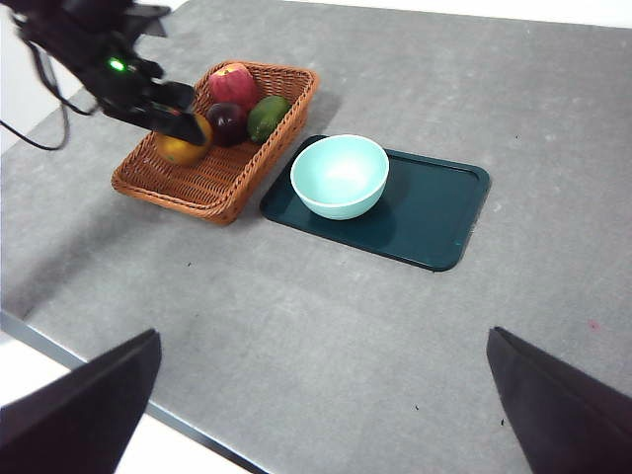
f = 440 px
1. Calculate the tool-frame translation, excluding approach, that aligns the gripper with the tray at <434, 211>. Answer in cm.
13.4 centimeters to the right, 9.7 centimeters down
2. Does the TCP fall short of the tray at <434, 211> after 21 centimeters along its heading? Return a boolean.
true
